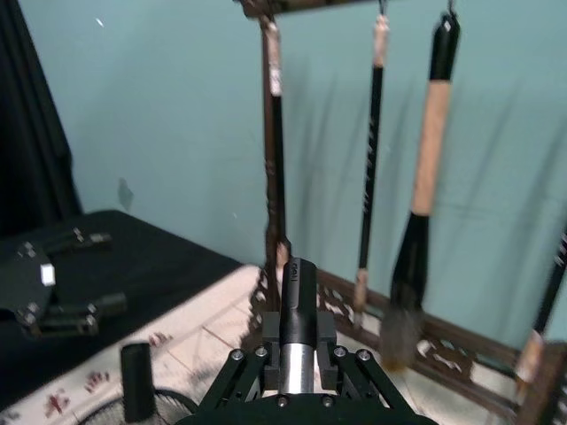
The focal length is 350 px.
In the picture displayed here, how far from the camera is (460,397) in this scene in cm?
31.7

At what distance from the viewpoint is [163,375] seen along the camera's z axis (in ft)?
1.151

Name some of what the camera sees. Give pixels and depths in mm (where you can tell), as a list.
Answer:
- water-based marker (299, 355)
- black cap (299, 287): 167 mm

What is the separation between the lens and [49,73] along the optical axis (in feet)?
2.489

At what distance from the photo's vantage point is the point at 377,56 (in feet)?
0.715

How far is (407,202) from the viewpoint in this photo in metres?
0.361

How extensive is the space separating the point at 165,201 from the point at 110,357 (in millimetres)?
323

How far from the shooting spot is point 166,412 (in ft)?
0.754

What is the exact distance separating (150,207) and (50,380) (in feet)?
1.244

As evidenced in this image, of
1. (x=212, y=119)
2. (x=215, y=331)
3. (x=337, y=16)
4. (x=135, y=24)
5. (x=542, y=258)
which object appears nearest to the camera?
(x=542, y=258)

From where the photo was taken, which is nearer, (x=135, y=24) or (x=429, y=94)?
(x=429, y=94)

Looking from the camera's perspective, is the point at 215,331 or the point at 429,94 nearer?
the point at 429,94

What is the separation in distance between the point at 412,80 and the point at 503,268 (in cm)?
19.5

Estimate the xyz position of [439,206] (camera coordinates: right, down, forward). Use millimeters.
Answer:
(156, -6, 343)

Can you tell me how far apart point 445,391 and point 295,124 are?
318 millimetres

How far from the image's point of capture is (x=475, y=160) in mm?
310

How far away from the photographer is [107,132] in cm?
69.0

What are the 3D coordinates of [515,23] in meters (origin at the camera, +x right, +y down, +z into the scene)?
(0.178, -0.144, 0.264)
